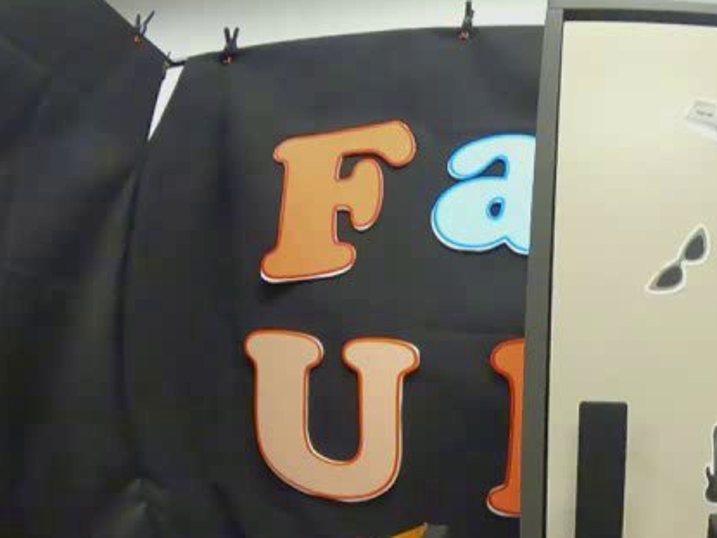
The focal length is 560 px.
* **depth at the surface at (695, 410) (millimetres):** 301
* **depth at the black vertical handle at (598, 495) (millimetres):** 309
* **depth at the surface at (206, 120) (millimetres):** 1133
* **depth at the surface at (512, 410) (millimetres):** 809
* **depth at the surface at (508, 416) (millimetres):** 810
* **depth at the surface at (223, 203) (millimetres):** 1090
